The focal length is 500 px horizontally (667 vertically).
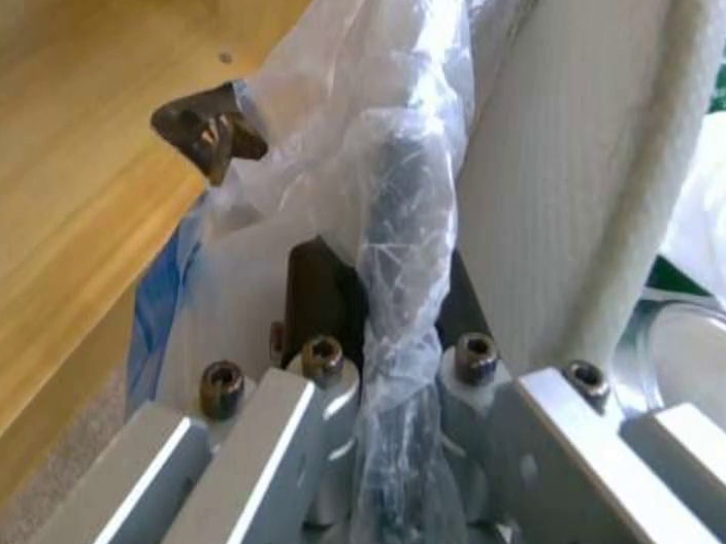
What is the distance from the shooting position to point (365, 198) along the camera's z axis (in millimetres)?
119

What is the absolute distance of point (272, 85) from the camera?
15.8 cm

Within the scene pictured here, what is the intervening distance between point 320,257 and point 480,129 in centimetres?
6.2

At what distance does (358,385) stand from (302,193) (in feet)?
0.179

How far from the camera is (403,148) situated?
0.115 metres

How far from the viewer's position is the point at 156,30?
478 millimetres

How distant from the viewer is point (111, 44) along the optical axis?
0.449 metres

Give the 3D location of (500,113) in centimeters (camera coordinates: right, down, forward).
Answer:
(4.0, -3.5, 14.8)

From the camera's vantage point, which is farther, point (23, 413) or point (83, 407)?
point (83, 407)

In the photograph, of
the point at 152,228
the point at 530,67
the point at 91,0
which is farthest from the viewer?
the point at 91,0

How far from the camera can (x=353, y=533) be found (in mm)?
102

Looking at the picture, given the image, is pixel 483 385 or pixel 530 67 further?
pixel 530 67

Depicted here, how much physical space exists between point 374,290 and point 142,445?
0.177 feet

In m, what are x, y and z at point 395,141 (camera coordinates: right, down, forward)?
(0.007, -0.022, 0.115)

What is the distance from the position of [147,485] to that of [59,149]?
38.8 centimetres

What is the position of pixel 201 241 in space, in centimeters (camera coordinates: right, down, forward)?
(-4.9, -0.7, 15.0)

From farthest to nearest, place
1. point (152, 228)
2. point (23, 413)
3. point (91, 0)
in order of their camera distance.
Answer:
point (91, 0)
point (152, 228)
point (23, 413)

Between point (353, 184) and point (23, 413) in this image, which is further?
point (23, 413)

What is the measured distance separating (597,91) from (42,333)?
342 mm

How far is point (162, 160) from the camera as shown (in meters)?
0.417

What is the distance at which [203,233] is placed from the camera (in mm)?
152

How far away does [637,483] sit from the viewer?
0.073 metres
